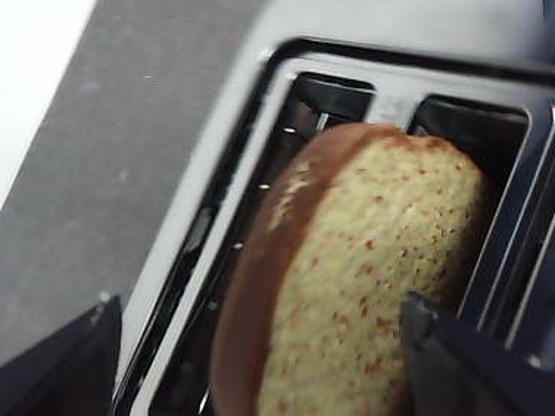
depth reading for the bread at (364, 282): 0.20 m
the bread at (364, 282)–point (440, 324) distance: 0.08 m
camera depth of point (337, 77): 0.26 m
